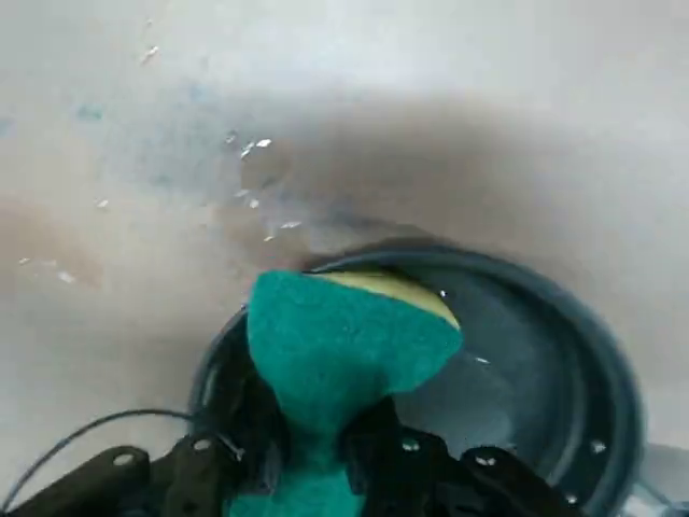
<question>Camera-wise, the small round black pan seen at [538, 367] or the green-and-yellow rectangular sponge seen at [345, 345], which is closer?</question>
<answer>green-and-yellow rectangular sponge</answer>
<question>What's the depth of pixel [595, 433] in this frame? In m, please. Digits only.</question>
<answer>0.158</answer>
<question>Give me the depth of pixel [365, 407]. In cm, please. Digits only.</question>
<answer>12.2</answer>
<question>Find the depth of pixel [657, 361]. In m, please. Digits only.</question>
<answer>0.165</answer>
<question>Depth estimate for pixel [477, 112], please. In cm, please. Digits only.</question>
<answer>13.7</answer>
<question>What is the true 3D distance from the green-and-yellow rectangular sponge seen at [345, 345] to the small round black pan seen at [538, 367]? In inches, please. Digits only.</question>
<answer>3.5</answer>
